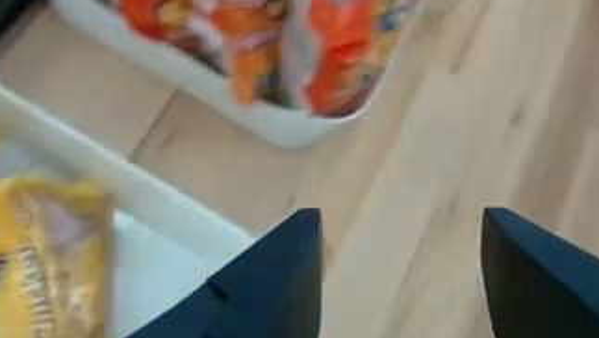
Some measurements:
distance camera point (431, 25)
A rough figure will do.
About 42 centimeters.
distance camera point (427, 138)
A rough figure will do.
About 40 centimeters.
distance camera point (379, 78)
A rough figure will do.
About 30 centimeters.
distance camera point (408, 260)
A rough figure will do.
About 37 centimeters.
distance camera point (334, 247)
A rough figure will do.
About 36 centimeters.
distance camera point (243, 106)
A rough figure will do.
About 33 centimeters.
